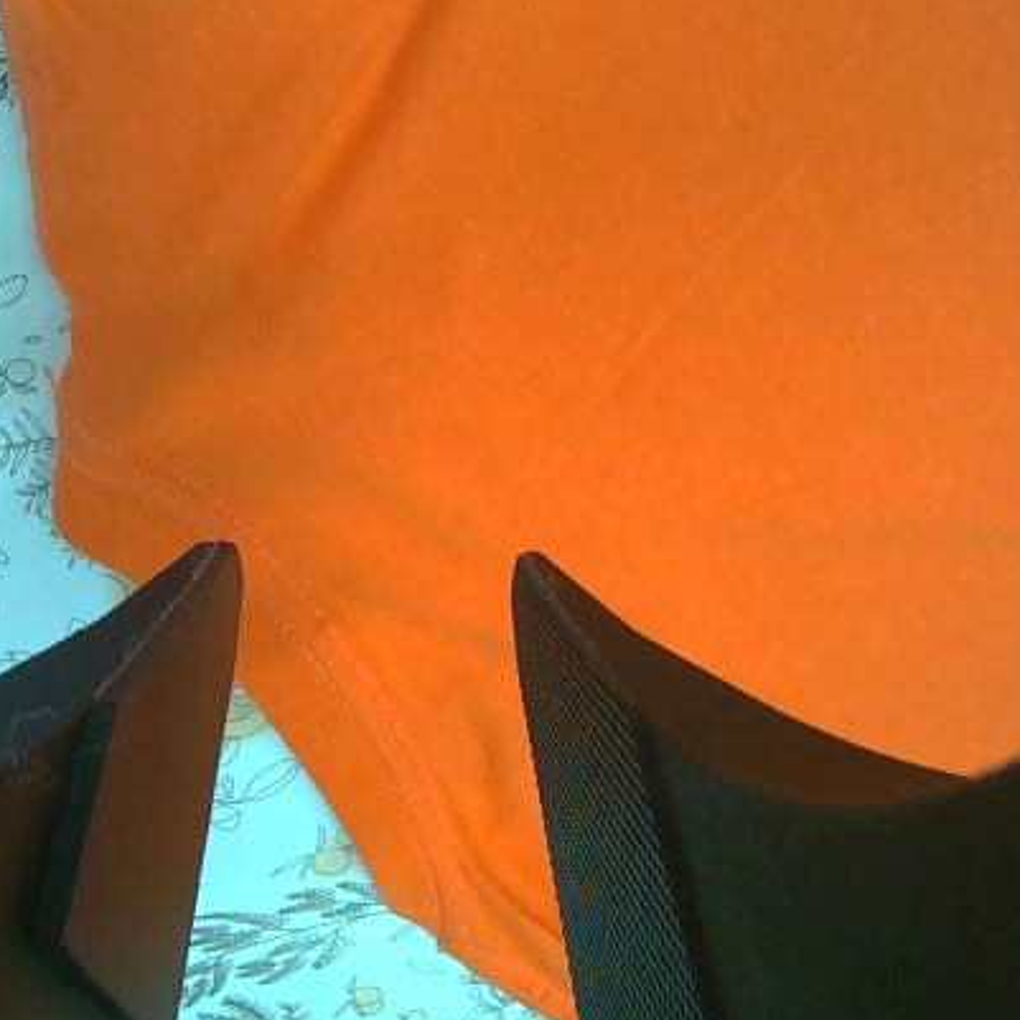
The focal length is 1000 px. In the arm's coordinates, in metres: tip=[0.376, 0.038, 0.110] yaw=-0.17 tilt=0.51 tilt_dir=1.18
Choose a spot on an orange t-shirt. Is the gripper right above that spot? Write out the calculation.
Orange t-shirt: pixel (698, 214)
Where the gripper would land: (323, 377)
Error right in the picture ≈ 0.088 m
Error up in the picture ≈ 0.036 m
Picture right, in the arm's axes = (cos(yaw), sin(yaw)) = (cos(-0.17), sin(-0.17)) = (0.986, -0.169)
Picture up, in the arm's axes = (-sin(yaw), cos(yaw)) = (0.169, 0.986)
Move = error right × picture right + error up × picture up = 0.088 × (0.986, -0.169) + 0.036 × (0.169, 0.986) = (0.093, 0.021) m
Goal = tip + move = (0.376, 0.038) + (0.093, 0.021) = (0.469, 0.059) m
Length of the move = √(0.093² + 0.021²) = 0.095 m
Lined up (within 0.02 m)? 0.095 ≥ 0.02, so no
